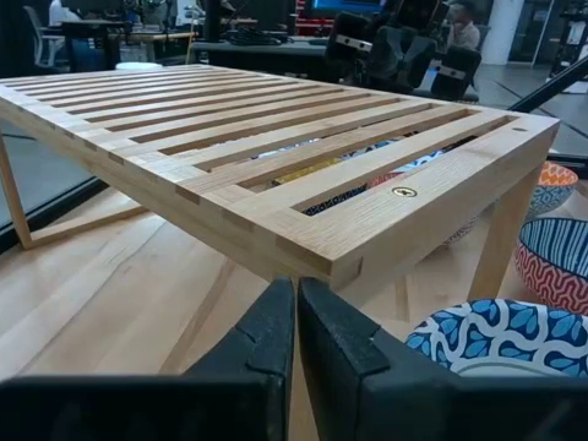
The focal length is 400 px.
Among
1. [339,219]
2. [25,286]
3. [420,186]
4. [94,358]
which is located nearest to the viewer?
[339,219]

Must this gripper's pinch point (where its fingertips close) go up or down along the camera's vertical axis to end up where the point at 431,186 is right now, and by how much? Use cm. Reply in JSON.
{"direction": "up", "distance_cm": 3.4}

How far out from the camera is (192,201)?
5.92 inches

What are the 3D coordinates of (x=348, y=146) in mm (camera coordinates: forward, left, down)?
(209, -28, -38)

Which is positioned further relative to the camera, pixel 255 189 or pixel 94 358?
pixel 94 358

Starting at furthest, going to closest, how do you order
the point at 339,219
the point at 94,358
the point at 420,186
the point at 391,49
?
the point at 391,49 → the point at 94,358 → the point at 420,186 → the point at 339,219

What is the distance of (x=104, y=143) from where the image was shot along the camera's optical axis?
19.5 centimetres

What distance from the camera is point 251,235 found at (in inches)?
5.23

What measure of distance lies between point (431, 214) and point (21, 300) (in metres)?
0.34

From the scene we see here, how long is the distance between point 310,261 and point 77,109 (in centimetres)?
22.3

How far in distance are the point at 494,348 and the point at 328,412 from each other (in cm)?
26.5

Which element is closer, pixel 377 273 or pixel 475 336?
pixel 377 273

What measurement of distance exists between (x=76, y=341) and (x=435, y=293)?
1.028ft

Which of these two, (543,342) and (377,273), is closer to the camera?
(377,273)

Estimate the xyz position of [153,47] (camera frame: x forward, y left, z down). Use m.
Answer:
(4.408, 1.605, -1.981)

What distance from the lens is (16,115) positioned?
10.53 inches

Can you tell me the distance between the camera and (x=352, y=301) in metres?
0.13

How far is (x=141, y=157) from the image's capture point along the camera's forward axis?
17.9cm

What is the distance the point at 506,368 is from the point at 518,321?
0.03 metres

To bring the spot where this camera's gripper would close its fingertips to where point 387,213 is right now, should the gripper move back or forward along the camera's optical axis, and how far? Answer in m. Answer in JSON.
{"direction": "forward", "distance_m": 0.030}

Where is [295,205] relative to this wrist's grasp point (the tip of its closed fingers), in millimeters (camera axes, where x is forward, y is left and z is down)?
(33, 0, -26)

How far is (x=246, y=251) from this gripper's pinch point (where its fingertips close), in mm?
34

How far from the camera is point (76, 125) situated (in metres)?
0.22

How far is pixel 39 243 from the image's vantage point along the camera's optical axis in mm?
417

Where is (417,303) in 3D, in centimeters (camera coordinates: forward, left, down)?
(36.7, -11.0, 7.5)

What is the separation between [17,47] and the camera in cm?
411.0

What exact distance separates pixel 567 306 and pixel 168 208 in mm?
327
